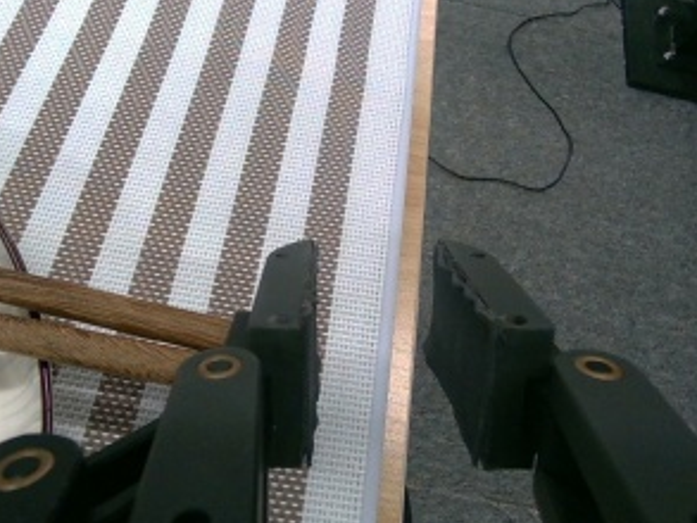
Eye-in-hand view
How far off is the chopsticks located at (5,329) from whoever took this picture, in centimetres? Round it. roughly 10 cm
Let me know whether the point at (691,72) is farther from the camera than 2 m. nope
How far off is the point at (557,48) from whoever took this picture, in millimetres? roughly 1129 mm
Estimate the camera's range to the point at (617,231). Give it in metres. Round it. roughly 0.96 m
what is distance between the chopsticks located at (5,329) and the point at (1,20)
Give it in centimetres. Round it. roughly 13 cm
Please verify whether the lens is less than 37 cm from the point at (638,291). nope
